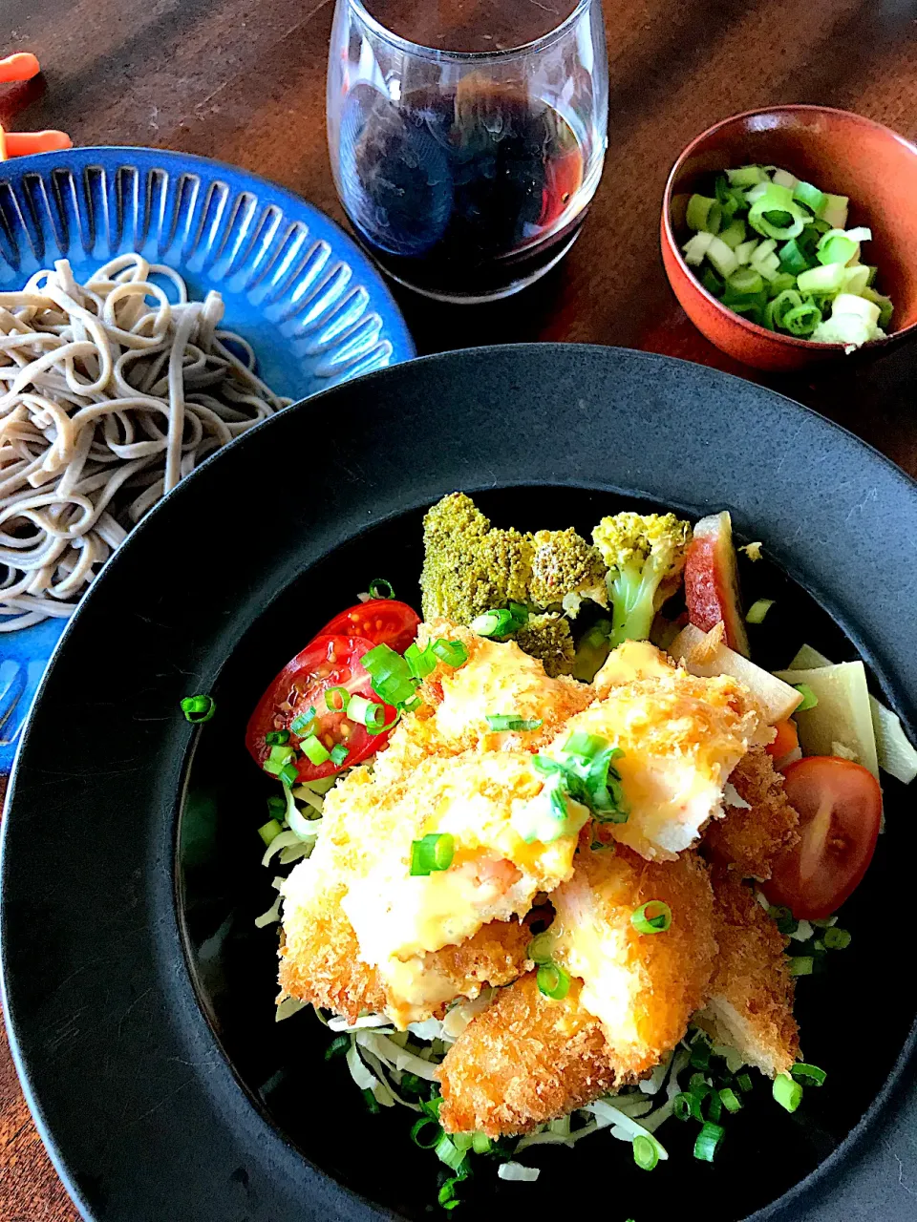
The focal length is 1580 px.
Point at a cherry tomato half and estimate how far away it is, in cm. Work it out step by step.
Position in the image: (826, 834)
Edges: (806, 917), (845, 760)
Size in pixels = sqrt((845 - 806)^2 + (917 - 760)^2) = 162 px
True size: about 4.1 cm
Depth = focal length * true size / size in pixels = 1580 * 4.1 / 162 = 40.0 cm
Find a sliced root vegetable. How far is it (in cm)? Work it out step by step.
Position in the image: (715, 580)
Edges: (707, 517), (730, 648)
Size in pixels = sqrt((730 - 707)^2 + (648 - 517)^2) = 133 px
True size: about 3.4 cm
Depth = focal length * true size / size in pixels = 1580 * 3.4 / 133 = 40.4 cm
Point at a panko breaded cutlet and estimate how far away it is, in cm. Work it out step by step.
Position in the image: (598, 1003)
Edges: (458, 1130), (703, 867)
Size in pixels = sqrt((703 - 458)^2 + (1130 - 867)^2) = 359 px
True size: about 8.2 cm
Depth = focal length * true size / size in pixels = 1580 * 8.2 / 359 = 36.1 cm
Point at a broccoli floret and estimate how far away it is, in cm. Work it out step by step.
Position in the image: (641, 567)
Edges: (629, 640), (650, 514)
Size in pixels = sqrt((650 - 629)^2 + (640 - 514)^2) = 128 px
True size: about 3.3 cm
Depth = focal length * true size / size in pixels = 1580 * 3.3 / 128 = 40.7 cm
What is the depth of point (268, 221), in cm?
50.2
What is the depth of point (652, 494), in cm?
40.8
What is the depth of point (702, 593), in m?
0.405
